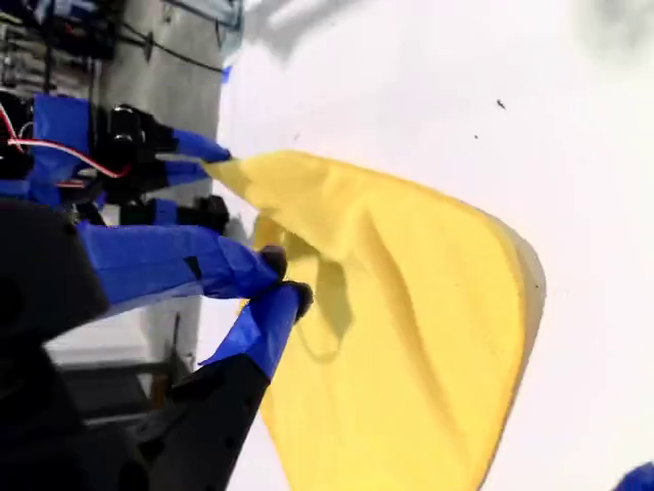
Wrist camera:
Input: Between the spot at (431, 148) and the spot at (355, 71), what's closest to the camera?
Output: spot at (431, 148)
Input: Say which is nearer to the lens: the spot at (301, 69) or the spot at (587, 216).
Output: spot at (587, 216)
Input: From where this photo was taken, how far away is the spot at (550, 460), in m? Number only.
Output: 0.226
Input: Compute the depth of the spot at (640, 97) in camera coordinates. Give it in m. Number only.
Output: 0.189
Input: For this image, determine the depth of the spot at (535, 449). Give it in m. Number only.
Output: 0.232
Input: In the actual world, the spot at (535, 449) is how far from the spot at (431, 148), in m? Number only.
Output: 0.173
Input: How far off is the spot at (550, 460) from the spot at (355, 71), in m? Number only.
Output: 0.271
